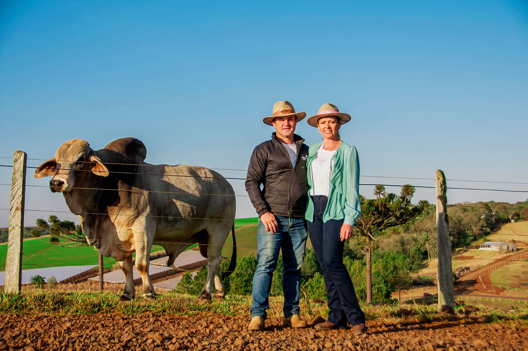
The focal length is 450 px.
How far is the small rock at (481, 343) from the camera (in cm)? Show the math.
Endpoints: (473, 343), (489, 343)
True span: about 14.8 cm
Span in the image = 489 - 473 = 16 px
Depth = focal length * true span / span in the image = 450 * 14.8 / 16 = 416.2 cm
